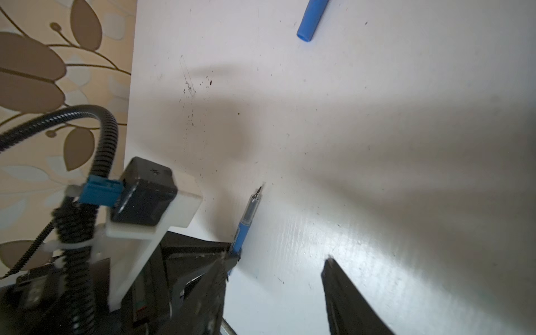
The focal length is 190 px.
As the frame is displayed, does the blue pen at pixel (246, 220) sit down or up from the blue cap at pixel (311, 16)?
Down
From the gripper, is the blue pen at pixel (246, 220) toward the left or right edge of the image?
Left
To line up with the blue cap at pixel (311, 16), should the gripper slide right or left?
Right
